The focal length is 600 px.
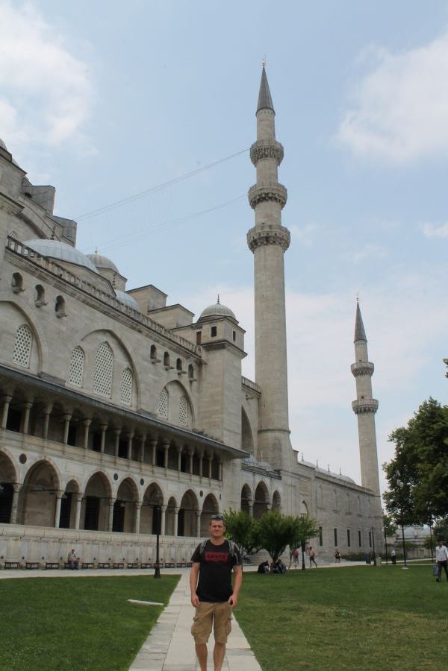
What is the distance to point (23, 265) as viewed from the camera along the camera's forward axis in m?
26.3

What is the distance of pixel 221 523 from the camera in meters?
6.00

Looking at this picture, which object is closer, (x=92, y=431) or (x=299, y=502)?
(x=92, y=431)

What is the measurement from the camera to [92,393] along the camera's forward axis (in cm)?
2998

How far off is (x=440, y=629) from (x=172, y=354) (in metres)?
29.5

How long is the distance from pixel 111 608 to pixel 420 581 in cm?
1317

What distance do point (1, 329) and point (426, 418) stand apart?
19.8 meters

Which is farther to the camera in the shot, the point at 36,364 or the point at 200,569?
the point at 36,364

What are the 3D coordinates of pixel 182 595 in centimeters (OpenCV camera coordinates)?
(-95, 599, 1390)

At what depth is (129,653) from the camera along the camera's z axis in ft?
22.7

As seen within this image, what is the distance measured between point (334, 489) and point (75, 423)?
38.4 meters

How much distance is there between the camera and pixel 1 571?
61.2ft

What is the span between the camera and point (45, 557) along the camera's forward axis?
2186cm

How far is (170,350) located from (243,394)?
10029 millimetres

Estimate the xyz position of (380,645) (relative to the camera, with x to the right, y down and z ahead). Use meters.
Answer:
(2.02, 4.00, 7.79)

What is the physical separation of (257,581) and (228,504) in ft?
61.6

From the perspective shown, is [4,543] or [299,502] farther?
[299,502]

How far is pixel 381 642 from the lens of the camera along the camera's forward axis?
26.2 ft

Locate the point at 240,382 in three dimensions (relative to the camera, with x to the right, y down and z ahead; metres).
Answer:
(1.18, 3.33, 42.34)

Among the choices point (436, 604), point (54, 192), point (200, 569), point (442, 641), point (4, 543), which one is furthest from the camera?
point (54, 192)

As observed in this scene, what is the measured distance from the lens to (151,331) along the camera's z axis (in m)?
35.2

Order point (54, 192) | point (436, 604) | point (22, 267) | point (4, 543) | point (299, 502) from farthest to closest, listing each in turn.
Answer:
point (299, 502) → point (54, 192) → point (22, 267) → point (4, 543) → point (436, 604)

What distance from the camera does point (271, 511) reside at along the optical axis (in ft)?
88.1
